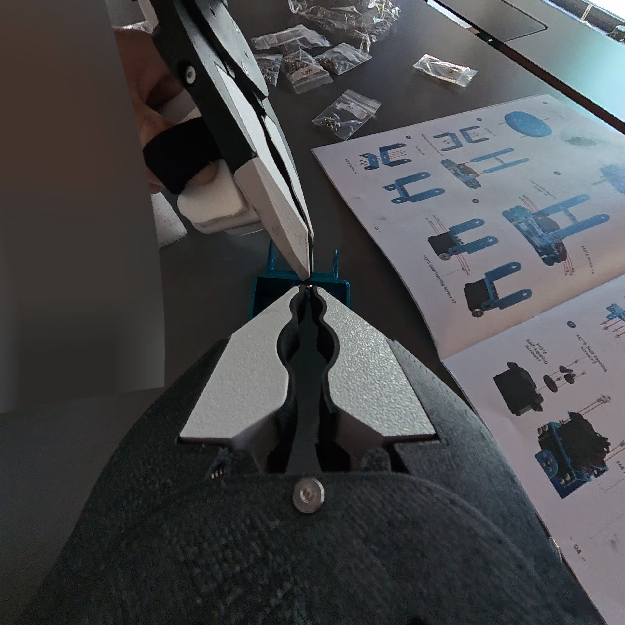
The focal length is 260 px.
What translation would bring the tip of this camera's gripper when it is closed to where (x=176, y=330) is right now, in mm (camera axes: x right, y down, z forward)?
(-83, 24, 10)

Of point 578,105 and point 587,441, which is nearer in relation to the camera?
point 587,441

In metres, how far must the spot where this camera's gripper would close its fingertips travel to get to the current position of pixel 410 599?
0.128

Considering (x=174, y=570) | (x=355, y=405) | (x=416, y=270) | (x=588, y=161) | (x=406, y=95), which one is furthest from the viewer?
(x=406, y=95)

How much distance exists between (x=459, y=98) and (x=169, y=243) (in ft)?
1.071

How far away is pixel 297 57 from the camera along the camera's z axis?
283 mm

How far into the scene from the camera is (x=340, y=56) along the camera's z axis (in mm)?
292

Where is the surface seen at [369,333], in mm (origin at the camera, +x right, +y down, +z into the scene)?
(21, 8, 99)

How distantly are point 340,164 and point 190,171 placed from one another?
14.5 cm

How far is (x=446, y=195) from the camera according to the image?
21.3 cm

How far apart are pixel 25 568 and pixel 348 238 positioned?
0.243 metres

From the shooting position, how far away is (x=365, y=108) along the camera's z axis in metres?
0.260

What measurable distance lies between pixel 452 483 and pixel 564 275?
20.7 centimetres

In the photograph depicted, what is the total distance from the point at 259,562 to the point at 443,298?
167 millimetres

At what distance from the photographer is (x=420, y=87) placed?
0.283 metres

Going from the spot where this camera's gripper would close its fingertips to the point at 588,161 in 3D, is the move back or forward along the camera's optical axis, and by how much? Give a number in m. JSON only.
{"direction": "forward", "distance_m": 0.078}

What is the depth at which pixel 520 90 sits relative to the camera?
0.958ft

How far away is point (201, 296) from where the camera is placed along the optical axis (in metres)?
0.173

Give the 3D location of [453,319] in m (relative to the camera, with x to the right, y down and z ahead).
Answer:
(0.091, 0.004, 0.169)

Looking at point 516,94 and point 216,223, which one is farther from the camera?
point 516,94

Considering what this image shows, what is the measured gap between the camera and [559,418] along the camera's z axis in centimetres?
15.4

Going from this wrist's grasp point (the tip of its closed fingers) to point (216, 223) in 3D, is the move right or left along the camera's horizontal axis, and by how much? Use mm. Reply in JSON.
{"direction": "left", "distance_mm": 52}

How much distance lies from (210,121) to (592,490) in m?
0.265

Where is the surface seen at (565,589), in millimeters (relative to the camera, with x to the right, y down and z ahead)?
(41, 45, 42)

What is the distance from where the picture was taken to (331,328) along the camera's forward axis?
0.101m

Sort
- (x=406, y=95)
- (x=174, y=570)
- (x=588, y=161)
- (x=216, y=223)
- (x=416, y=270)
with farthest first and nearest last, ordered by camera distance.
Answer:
(x=406, y=95), (x=588, y=161), (x=416, y=270), (x=216, y=223), (x=174, y=570)

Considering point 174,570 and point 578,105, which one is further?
point 578,105
